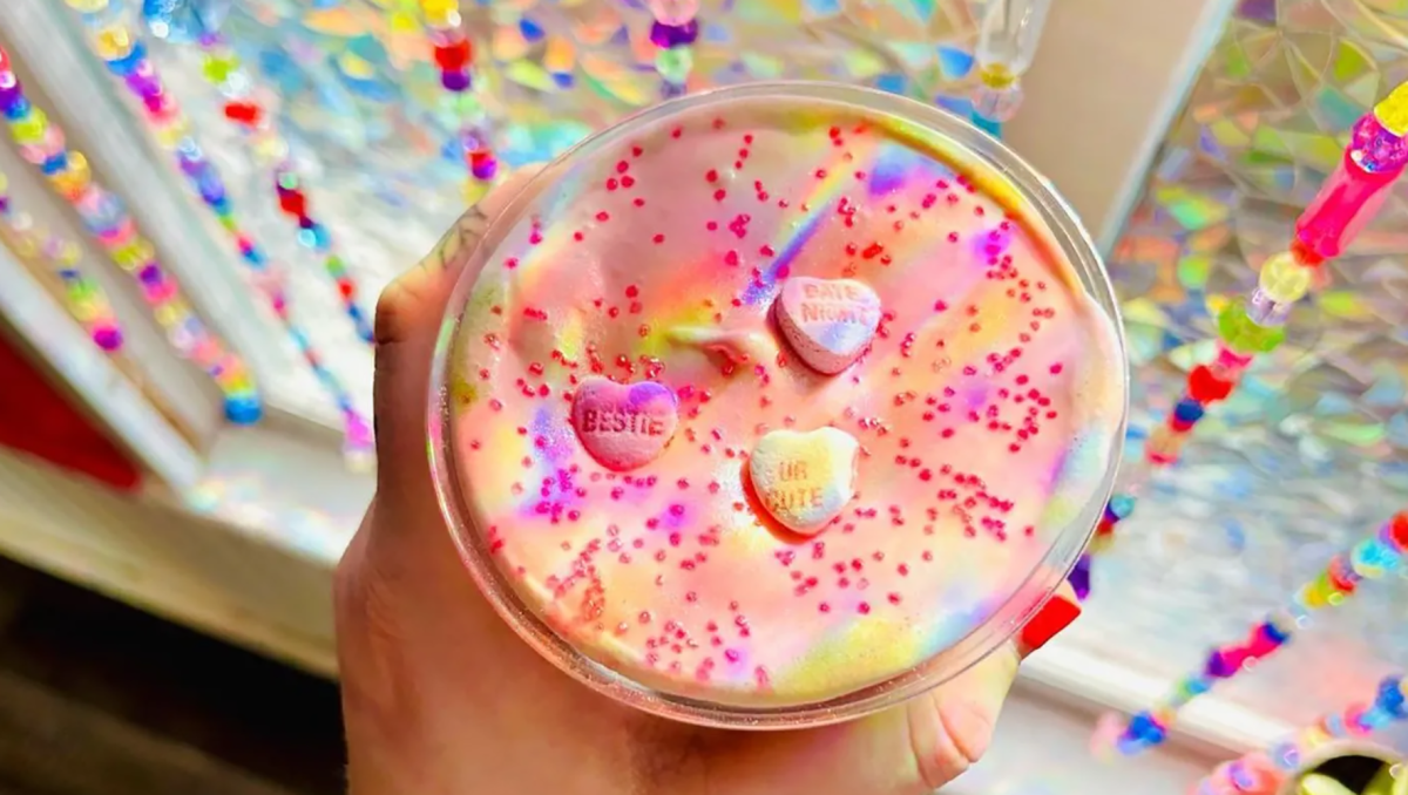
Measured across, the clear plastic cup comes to 10.4 centimetres.
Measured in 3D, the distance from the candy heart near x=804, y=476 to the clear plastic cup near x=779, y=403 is 1.4 centimetres.
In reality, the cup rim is 10.4 centimetres wide.
